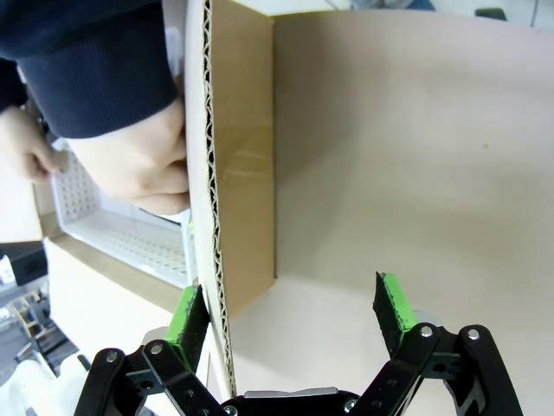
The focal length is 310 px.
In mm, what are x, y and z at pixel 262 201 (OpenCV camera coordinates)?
(-13, -10, 268)

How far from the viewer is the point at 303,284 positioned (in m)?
0.296

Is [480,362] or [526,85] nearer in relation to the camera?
[480,362]

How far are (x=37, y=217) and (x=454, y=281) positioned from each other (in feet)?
1.717

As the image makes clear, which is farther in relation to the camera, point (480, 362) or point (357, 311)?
point (357, 311)

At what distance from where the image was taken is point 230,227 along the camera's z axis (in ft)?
0.754

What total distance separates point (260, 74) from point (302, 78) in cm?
3.6

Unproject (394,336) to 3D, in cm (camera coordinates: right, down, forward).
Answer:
(4.4, 4.7, 10.9)

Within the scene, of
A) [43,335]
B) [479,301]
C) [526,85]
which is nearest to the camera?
[526,85]

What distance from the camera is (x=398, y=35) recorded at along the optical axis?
0.643 ft

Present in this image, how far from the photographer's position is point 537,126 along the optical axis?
0.161 meters

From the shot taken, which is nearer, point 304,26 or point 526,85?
point 526,85

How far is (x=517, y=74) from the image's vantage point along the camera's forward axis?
0.523 ft

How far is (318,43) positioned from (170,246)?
26.0 cm

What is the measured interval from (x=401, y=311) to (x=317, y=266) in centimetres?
17.5

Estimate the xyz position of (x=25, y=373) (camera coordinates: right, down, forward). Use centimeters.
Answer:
(-67.0, 42.3, 56.4)

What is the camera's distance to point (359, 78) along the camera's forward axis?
221 mm

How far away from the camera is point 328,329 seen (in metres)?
0.296

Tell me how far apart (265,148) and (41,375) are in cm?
84.2

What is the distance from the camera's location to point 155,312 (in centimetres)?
26.0

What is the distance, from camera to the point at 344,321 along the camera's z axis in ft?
0.932

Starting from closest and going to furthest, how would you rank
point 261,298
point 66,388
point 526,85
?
point 526,85
point 261,298
point 66,388

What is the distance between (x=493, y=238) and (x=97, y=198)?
0.511 m
